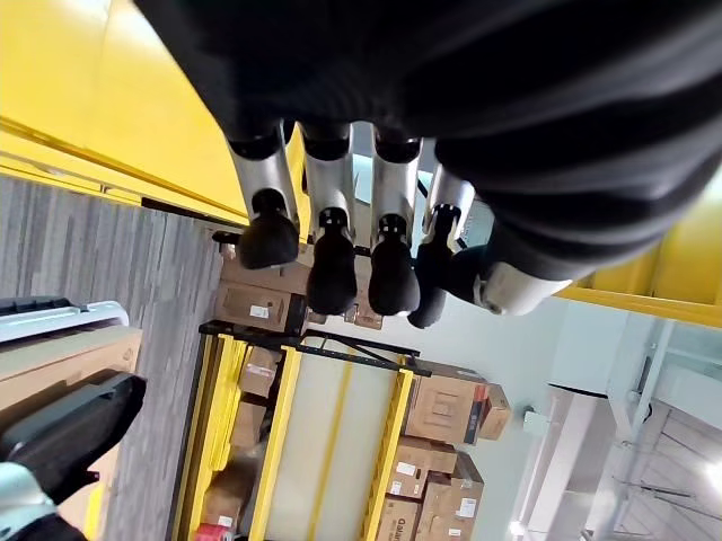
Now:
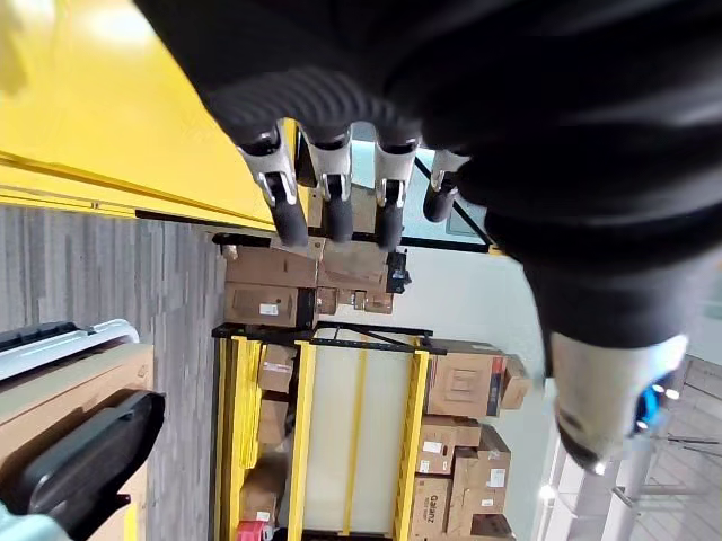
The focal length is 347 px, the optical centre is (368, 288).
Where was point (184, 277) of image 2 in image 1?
[179, 270]
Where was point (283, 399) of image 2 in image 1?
[262, 403]
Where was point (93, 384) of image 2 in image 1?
[79, 360]
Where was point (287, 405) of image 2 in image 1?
[265, 409]
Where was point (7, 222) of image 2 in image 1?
[14, 195]
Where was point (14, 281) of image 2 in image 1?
[12, 252]
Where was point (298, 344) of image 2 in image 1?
[284, 349]
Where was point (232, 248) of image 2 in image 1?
[231, 247]
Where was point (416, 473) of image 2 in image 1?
[387, 494]
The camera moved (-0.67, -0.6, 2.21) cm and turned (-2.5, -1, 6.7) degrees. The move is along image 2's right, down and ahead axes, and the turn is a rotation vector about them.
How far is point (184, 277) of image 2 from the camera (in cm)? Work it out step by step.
Match in image 1: (179, 270)
Lens distortion: small
Corrected for the turn = (179, 270) rotated by (2.5, 1, -6.7) degrees = (185, 277)
Parallax in x = 185 - 184 = 1 px, too small to triangulate
Depth by eye: about 151.0 cm
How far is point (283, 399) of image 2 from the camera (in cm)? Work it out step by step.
Match in image 1: (262, 403)
Lens distortion: small
Corrected for the turn = (262, 403) rotated by (2.5, 1, -6.7) degrees = (283, 397)
Parallax in y = 397 - 399 = -2 px, too small to triangulate
Depth by eye: about 201.5 cm
